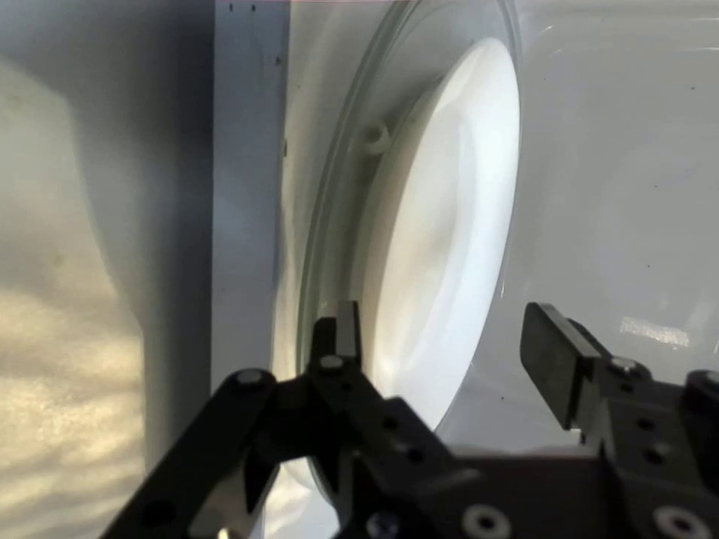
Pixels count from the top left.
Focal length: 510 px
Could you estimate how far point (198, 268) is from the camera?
Roughly 18.6 cm
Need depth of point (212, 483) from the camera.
Roughly 8.5 cm
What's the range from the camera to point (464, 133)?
Roughly 25.7 cm
